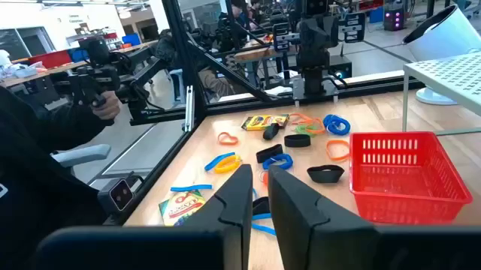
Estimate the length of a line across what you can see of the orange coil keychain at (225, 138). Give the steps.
True span ≈ 5.3 cm
Edges: (217, 138), (237, 138)
Span in pixels = 237 − 217 = 20 px
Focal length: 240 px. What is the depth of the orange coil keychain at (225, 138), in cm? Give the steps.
Depth = focal length × true span ÷ span in pixels = 240 × 5.3 ÷ 20 = 63.6 cm
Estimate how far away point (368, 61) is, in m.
3.48
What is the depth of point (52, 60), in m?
3.13
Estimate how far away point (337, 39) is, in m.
0.49
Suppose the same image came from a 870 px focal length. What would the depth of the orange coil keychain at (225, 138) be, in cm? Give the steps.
Depth = focal length × true span ÷ span in pixels = 870 × 5.3 ÷ 20 = 230.6 cm
